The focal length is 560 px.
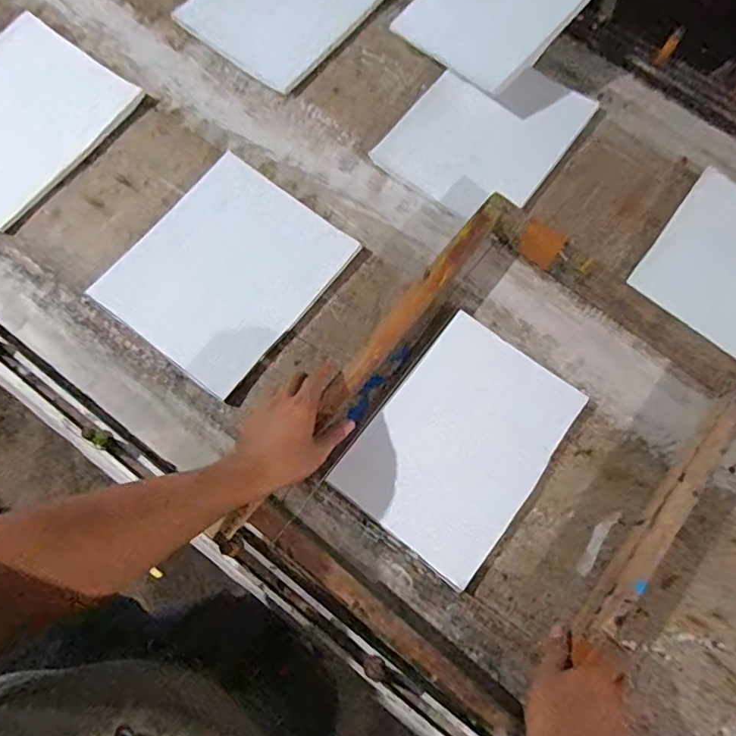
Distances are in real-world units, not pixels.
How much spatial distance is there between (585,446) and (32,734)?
0.592 meters

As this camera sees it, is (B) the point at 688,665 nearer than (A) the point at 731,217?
Yes

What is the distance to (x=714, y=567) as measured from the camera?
0.640 meters

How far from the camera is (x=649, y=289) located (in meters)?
0.731

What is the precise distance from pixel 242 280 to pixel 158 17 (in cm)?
44.4

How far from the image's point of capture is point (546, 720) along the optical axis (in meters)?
0.503

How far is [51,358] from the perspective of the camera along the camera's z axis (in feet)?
2.200

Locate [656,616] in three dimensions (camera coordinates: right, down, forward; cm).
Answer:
(32.3, 27.8, 62.9)

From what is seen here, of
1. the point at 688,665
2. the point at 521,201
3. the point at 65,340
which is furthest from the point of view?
the point at 521,201

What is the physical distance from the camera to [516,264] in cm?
74.0

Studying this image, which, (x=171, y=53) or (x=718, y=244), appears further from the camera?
(x=171, y=53)

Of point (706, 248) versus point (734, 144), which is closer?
point (706, 248)

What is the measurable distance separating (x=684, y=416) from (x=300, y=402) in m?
0.474

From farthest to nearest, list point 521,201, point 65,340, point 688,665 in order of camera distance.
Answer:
point 521,201 → point 65,340 → point 688,665

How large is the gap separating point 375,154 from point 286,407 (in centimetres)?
39.5

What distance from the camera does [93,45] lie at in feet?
2.667

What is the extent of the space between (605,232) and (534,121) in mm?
184

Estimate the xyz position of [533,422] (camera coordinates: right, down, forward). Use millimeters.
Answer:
(200, 66, 676)

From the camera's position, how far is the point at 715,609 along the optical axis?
2.054ft

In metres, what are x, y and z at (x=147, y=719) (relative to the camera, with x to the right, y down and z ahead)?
(-0.138, 0.219, 0.350)

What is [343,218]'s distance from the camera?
755 millimetres

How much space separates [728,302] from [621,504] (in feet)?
0.965

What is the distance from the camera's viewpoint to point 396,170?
0.772 metres
